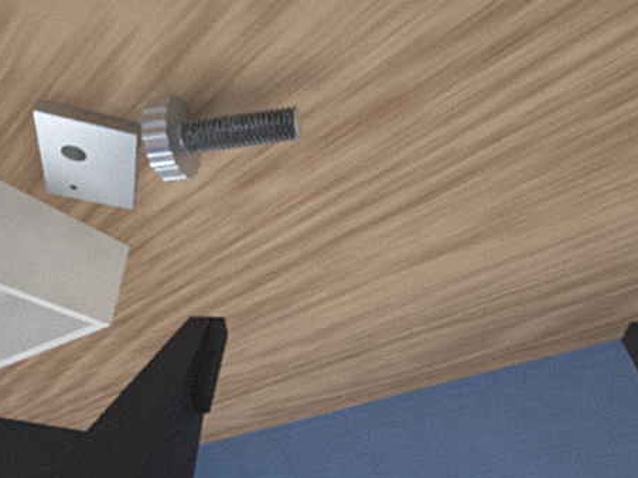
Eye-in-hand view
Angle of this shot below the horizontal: 33 degrees
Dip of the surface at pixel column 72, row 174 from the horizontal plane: 0 degrees
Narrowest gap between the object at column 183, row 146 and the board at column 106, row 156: 17 mm
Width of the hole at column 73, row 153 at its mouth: 12 mm
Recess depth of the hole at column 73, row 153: 6 mm
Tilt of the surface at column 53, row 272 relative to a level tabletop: 90 degrees
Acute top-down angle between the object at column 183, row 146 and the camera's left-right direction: 12 degrees
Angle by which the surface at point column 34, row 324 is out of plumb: 0 degrees
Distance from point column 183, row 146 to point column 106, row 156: 58 mm
